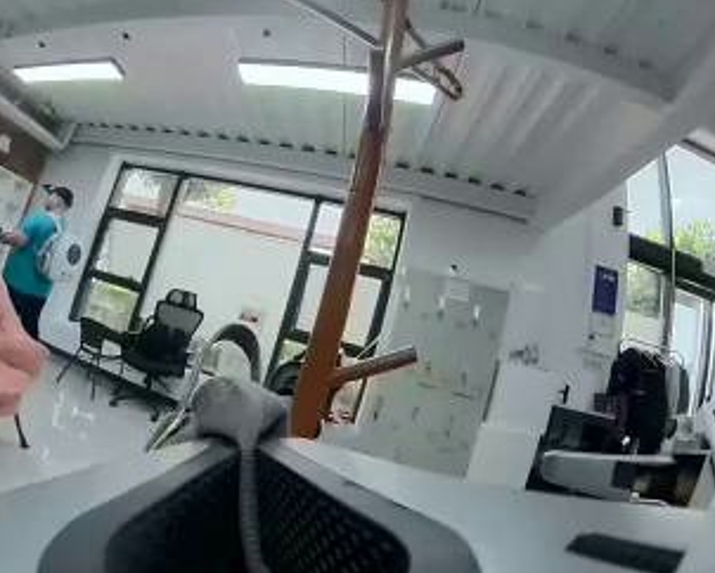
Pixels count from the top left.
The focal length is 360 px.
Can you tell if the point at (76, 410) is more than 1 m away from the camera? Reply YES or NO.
YES.
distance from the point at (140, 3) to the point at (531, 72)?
2.60 m.
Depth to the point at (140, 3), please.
1.66 m.
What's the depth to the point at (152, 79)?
2.52 m.
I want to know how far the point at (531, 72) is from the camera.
2.09 m.
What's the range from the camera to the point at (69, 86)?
2.55 m.
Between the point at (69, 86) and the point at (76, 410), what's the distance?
3.27 m.
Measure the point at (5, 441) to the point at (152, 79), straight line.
3.10 m.
